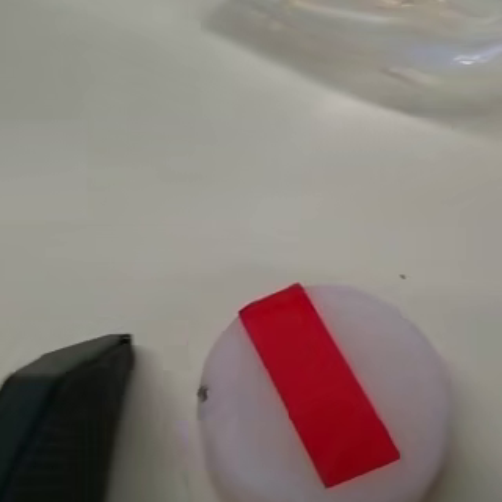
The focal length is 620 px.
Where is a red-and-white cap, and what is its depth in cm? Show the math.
Position in the image: (320, 413)
Edge pixels: (200, 421), (449, 421)
Size in the image = 449 - 200 = 249 px
Physical size ≈ 3.5 cm
Distance = focal length * physical size / size in the image = 620 * 3.5 / 249 = 8.7 cm
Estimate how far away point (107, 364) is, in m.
0.080
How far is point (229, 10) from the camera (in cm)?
16.9
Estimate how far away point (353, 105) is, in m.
0.150
